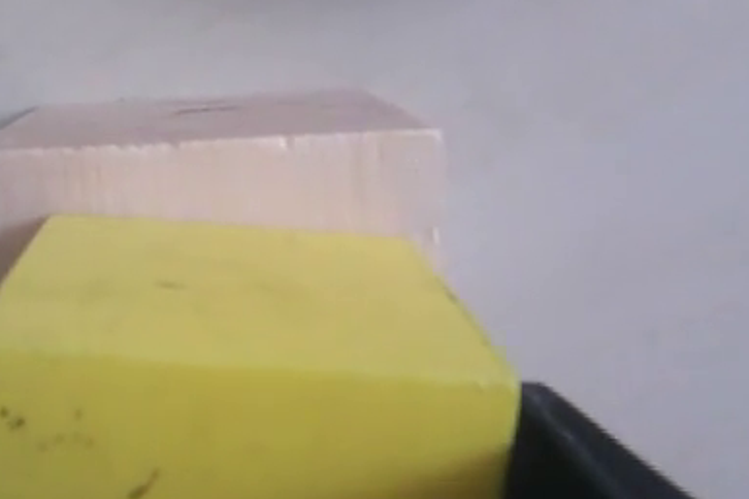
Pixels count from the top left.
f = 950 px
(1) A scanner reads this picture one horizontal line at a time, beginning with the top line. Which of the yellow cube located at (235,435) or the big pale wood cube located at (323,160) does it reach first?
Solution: the big pale wood cube
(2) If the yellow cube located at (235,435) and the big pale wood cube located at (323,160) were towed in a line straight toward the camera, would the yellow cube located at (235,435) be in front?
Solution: yes
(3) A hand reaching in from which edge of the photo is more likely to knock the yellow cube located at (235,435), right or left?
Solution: left
